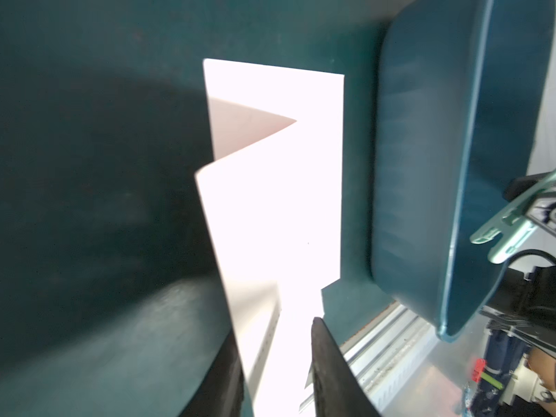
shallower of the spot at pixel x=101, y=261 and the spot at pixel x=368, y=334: the spot at pixel x=101, y=261
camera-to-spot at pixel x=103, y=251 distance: 96 mm
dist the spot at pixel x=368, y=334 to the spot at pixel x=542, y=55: 275 mm
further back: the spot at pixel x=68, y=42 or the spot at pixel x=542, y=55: the spot at pixel x=542, y=55
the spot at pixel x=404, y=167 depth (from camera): 152 mm
